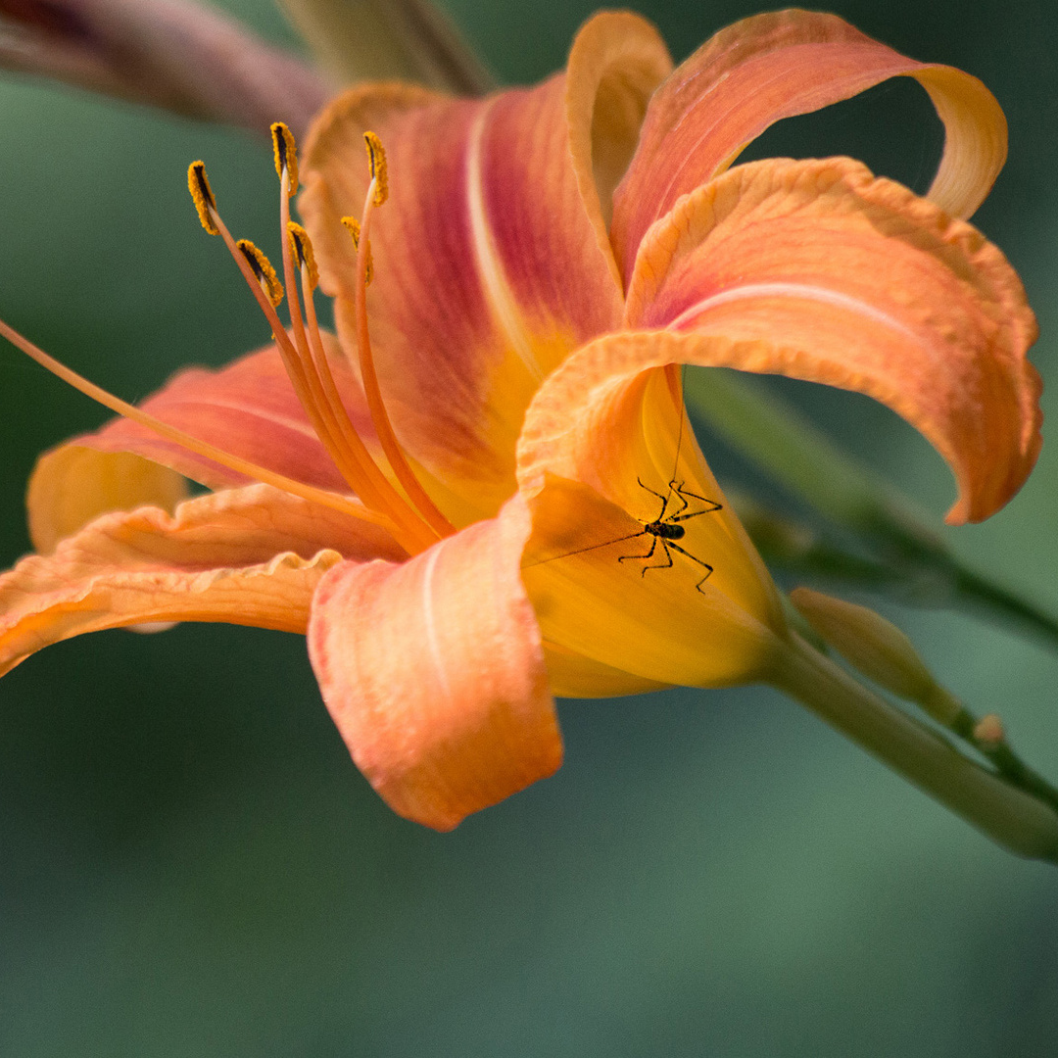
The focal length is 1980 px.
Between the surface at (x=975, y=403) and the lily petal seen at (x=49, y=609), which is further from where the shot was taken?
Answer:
The lily petal seen at (x=49, y=609)
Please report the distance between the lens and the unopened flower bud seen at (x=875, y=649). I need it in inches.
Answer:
6.0 in
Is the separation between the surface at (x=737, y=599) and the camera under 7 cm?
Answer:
Nope
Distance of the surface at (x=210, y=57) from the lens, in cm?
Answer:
19.3 cm
